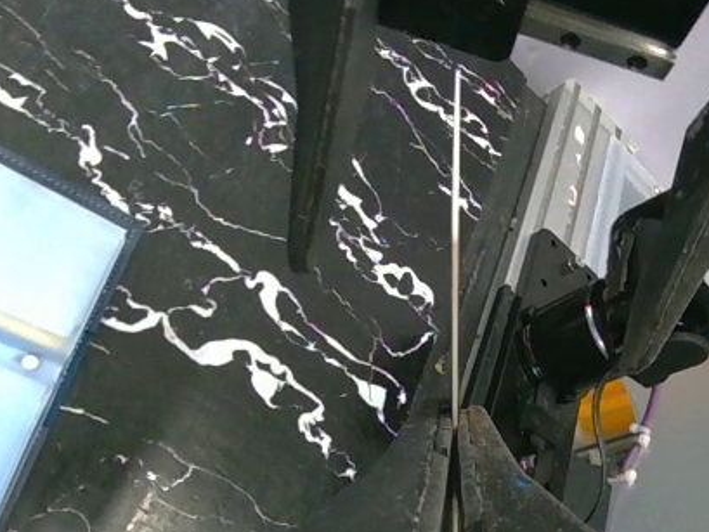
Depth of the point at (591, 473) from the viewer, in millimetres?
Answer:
Roughly 468 millimetres
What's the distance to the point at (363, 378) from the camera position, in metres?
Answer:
Roughly 0.39 metres
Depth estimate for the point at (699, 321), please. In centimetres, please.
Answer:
Roughly 37 centimetres
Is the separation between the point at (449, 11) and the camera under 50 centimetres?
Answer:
Yes
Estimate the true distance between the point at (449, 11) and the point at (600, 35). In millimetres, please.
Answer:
Roughly 42 millimetres
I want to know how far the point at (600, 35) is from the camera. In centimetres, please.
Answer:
Roughly 20 centimetres
